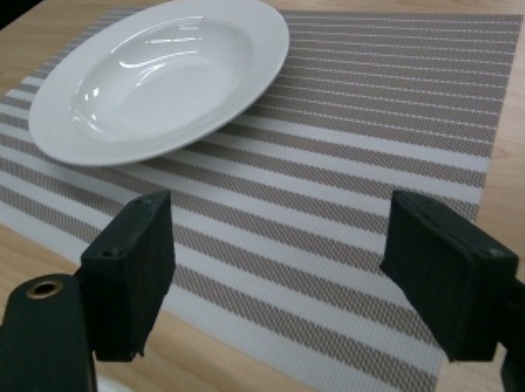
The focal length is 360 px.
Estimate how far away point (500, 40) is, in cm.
25.8
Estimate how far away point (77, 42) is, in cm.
43.0
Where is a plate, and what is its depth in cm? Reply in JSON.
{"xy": [156, 73], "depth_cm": 32.6}
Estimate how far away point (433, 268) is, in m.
0.079
